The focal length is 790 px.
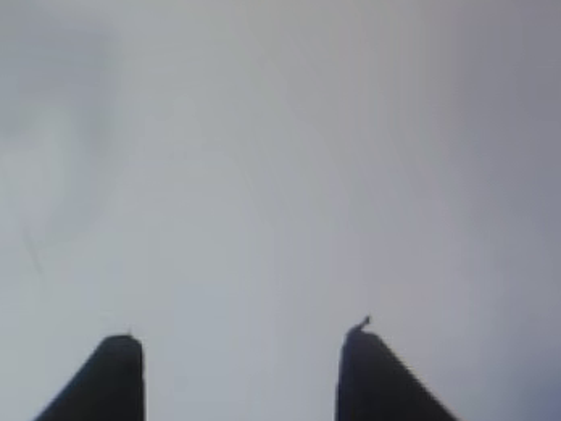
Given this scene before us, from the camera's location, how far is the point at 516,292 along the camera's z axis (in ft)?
1.089

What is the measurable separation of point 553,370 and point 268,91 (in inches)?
6.47

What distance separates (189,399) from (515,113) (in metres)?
0.173

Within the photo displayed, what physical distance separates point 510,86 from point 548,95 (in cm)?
1.6

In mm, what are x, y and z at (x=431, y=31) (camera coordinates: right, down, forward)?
(59, -70, 312)

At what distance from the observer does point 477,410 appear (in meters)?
0.338

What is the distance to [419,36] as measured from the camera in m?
0.312

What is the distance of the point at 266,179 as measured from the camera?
12.32 inches

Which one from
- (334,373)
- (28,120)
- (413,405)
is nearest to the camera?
(413,405)

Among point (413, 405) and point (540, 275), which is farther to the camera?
point (540, 275)

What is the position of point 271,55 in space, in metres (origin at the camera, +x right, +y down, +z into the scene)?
(-0.003, -0.060, 0.306)

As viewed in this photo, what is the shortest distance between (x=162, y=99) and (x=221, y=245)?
0.063 metres

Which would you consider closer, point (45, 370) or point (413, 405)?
point (413, 405)

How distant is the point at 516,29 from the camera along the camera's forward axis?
1.037 feet

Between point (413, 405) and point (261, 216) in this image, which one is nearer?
point (413, 405)

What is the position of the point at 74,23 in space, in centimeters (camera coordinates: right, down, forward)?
(-7.8, -7.1, 29.5)

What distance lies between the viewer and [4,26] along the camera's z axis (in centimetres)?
29.2

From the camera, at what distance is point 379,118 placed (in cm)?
31.5

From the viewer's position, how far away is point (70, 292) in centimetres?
31.0

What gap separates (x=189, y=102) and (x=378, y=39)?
0.254 ft

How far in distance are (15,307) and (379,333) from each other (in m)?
0.146

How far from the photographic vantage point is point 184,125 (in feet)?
1.004

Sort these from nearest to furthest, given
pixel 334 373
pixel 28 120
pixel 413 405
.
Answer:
pixel 413 405
pixel 28 120
pixel 334 373
